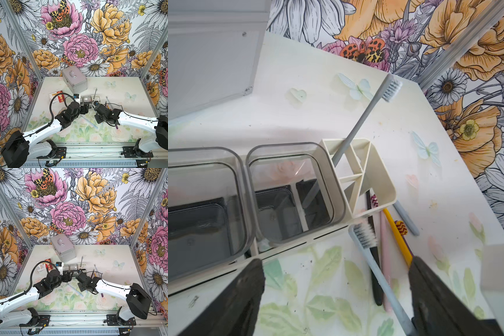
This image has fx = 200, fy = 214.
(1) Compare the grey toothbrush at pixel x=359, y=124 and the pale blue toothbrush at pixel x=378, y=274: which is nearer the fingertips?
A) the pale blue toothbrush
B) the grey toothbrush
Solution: A
